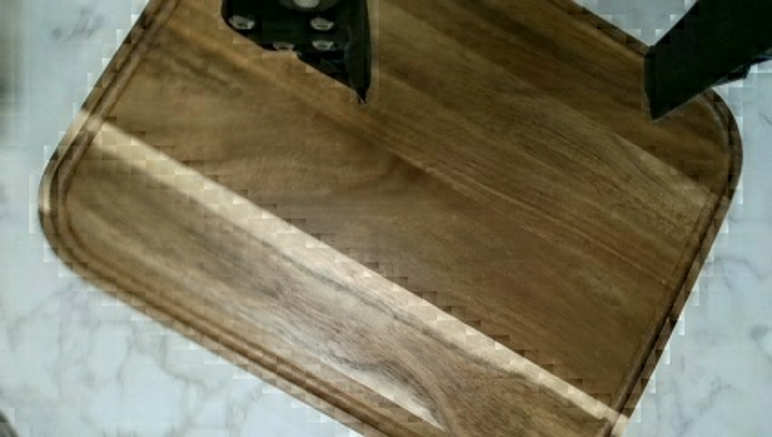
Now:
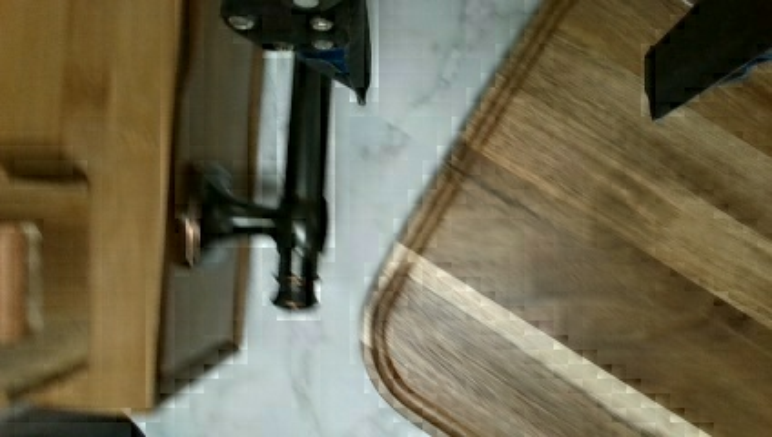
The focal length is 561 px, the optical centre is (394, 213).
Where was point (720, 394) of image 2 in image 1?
[402, 244]
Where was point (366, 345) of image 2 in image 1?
[46, 213]
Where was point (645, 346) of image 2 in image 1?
[330, 203]
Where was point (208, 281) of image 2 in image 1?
out of view
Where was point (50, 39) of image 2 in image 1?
out of view
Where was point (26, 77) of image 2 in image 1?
out of view
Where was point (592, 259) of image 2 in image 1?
[278, 123]
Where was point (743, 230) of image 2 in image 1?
[415, 94]
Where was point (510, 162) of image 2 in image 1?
[196, 33]
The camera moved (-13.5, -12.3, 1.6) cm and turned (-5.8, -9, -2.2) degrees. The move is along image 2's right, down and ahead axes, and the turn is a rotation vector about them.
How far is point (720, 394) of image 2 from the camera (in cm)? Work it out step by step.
Same point in image 1: (402, 244)
Lens distortion: small
Without the rotation = (402, 244) rotated by (5.8, 9, 2.2) degrees = (491, 189)
Disparity in x = 491 − 720 = -229 px
Pixels from centre = 491 − 394 = 97 px
Depth = (focal length × move right − pixels from centre × move ahead) / disparity = (561 × (-13.5) − 97 × 1.6) / (-229) = (-7573.5 − 155.2) / (-229) = -7728.7 / (-229) = 33.7 cm
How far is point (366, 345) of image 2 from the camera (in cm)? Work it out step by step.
Same point in image 1: (46, 213)
Lens distortion: small
Without the rotation = (46, 213) rotated by (5.8, 9, 2.2) degrees = (158, 147)
Disparity in x = 158 − 366 = -208 px
Pixels from centre = 158 − 394 = -236 px
Depth = (focal length × move right − pixels from centre × move ahead) / disparity = (561 × (-13.5) − (-236) × 1.6) / (-208) = (-7573.5 − (-377.6)) / (-208) = -7195.9 / (-208) = 34.6 cm
